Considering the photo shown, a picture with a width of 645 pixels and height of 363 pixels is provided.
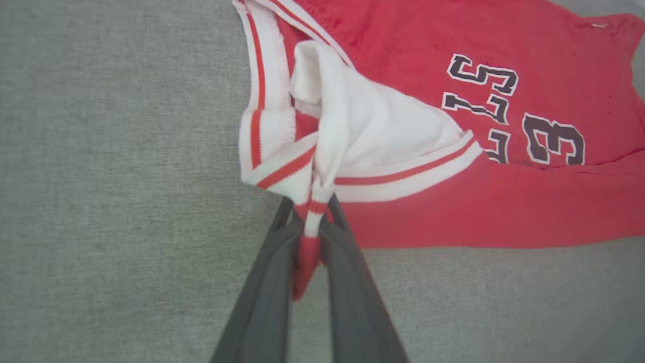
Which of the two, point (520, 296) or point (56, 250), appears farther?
point (520, 296)

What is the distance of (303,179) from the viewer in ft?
0.28

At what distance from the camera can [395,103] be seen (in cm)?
12.3

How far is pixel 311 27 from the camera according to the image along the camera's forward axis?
0.534 ft

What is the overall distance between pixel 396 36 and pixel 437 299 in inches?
7.58

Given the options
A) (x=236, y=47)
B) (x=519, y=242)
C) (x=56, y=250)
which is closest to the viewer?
(x=56, y=250)

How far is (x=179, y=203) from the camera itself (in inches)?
5.40

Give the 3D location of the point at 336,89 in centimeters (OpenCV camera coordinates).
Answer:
(0.5, -3.6, 9.7)

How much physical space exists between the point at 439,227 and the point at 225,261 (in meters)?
0.14

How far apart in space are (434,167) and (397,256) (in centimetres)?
6.3

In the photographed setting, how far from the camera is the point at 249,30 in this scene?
16.0cm

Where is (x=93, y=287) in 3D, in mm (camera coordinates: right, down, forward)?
(-115, 53, 122)

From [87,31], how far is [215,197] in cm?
12.7

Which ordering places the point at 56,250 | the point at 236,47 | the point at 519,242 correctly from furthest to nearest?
the point at 519,242, the point at 236,47, the point at 56,250

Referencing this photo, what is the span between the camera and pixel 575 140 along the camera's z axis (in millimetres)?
222

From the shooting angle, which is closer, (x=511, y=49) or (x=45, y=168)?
(x=45, y=168)

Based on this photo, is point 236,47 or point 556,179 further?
point 556,179

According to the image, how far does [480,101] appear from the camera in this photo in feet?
0.65

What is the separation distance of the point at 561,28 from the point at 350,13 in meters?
0.25

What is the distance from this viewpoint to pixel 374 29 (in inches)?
7.07

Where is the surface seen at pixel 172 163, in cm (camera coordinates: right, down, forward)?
(-8.4, -1.0, 13.9)

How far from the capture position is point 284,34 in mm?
161

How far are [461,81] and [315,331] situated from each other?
0.21 meters
